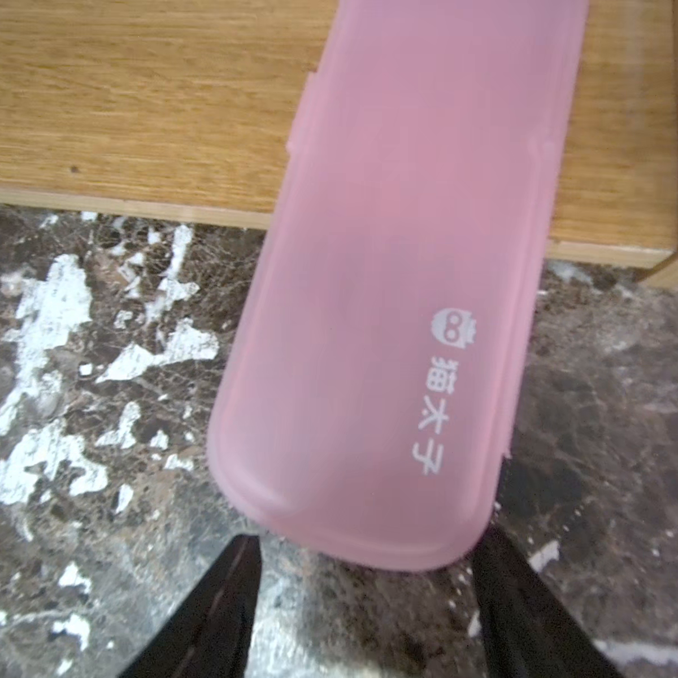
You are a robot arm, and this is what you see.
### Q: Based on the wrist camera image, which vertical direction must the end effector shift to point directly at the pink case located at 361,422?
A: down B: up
B

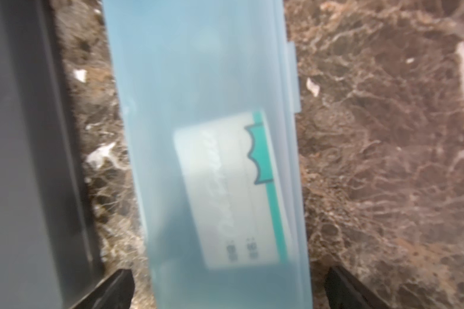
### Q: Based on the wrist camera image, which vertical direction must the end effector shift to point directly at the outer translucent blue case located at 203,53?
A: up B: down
A

